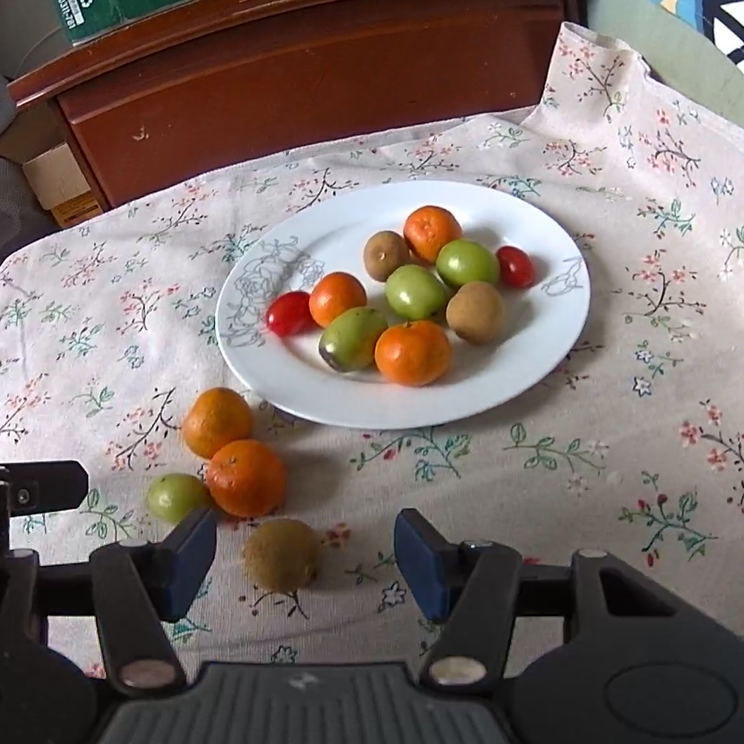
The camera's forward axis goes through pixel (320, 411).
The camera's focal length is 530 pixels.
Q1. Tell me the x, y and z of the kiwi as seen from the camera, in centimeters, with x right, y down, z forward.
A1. (-0.8, 5.6, 18.2)

